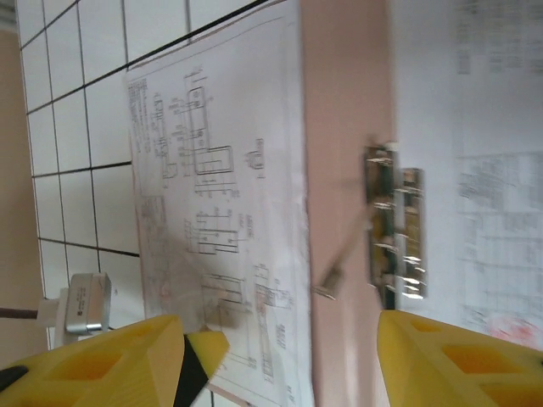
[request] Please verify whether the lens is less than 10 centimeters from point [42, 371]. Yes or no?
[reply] Yes.
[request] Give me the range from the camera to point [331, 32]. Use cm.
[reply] Approximately 20.3 centimeters.
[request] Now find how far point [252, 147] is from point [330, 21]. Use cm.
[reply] Approximately 9.6 centimeters.
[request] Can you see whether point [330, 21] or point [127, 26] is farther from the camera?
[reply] Point [127, 26].
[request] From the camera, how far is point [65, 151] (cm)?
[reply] Approximately 44.8 centimeters.
